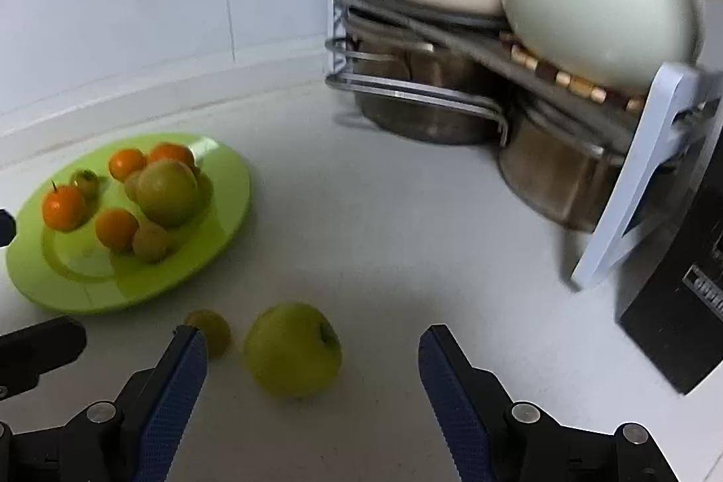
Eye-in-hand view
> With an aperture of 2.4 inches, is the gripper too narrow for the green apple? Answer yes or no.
no
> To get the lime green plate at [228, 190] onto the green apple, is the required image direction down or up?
down
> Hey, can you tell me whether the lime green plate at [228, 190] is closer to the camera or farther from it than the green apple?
farther
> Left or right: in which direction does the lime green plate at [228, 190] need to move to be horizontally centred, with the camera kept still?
right
